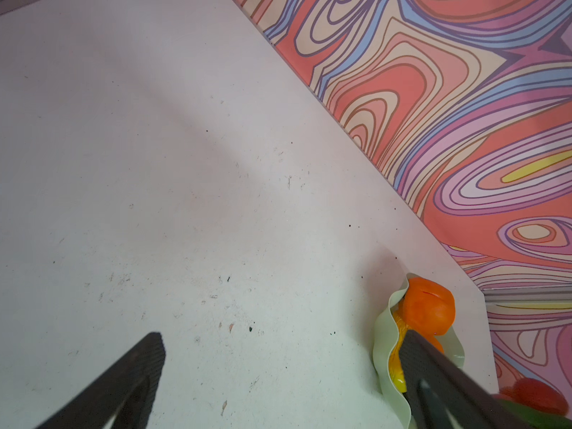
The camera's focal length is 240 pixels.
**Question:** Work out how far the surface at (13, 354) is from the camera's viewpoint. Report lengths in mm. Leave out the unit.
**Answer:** 153

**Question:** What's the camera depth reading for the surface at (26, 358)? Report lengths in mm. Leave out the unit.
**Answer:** 156

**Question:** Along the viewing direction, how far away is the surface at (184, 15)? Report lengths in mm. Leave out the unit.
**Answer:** 319

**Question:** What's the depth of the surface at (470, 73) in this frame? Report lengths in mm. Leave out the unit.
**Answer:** 417

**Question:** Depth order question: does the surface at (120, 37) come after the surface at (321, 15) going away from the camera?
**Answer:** No

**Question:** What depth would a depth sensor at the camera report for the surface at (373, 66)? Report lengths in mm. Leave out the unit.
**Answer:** 446

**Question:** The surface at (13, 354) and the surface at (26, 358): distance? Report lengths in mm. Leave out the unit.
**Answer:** 8

